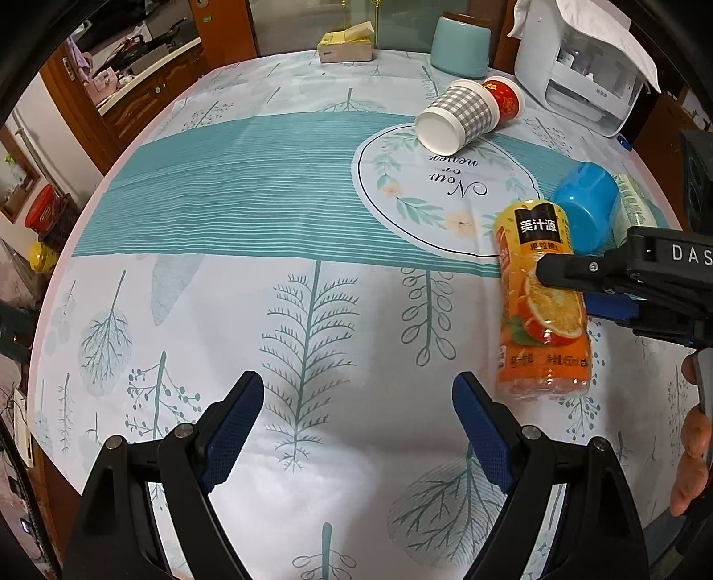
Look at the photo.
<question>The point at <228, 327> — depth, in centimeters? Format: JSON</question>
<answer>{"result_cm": 18.4}</answer>
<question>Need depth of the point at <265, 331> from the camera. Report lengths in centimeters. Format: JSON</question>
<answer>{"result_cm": 18.3}</answer>
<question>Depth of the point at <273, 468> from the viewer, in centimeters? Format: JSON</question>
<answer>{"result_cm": 14.7}</answer>
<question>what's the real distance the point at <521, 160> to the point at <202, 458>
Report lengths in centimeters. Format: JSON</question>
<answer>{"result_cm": 38.5}</answer>
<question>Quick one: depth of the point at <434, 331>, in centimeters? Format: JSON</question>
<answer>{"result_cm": 18.0}</answer>
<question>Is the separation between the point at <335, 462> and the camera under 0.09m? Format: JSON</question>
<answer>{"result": false}</answer>
